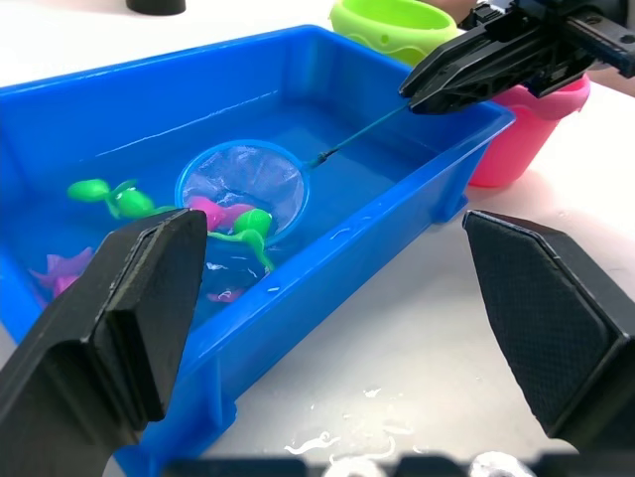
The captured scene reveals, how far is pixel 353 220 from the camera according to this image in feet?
0.554

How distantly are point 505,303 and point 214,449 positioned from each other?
137 millimetres

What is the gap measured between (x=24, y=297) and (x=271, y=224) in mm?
119

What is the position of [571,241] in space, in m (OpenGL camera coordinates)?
(0.048, -0.001, -0.072)

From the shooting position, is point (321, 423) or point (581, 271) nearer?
point (581, 271)

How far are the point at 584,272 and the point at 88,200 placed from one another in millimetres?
237

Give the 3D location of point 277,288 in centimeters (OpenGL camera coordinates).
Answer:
(-1.3, -1.8, -13.7)

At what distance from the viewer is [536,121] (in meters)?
0.285

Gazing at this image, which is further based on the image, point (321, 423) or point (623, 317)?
point (321, 423)

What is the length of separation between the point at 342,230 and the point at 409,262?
0.112m

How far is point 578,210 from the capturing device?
1.115 feet

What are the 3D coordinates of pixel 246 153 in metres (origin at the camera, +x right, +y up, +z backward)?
(-0.038, 0.047, -0.220)

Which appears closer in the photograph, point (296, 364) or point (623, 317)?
point (623, 317)

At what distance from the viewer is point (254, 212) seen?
0.673ft

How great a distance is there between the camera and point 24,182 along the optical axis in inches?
8.95

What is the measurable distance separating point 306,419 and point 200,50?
24.9 cm

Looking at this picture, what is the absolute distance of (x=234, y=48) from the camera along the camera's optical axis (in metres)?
0.294

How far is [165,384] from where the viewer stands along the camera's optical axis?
6.8cm

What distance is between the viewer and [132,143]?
266 mm

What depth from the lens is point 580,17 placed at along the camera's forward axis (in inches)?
6.90

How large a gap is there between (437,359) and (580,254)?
0.161 metres
